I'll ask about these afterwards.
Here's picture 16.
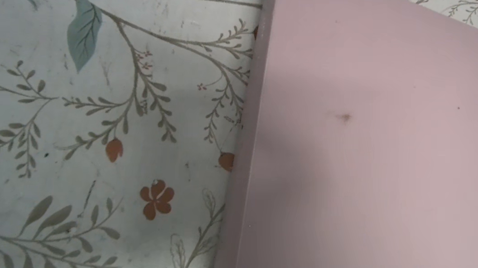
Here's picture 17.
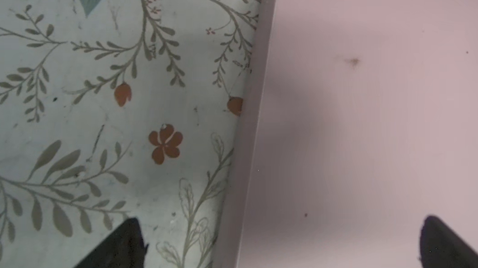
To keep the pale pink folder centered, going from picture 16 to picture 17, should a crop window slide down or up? Up.
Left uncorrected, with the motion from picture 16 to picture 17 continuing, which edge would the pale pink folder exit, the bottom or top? Top.
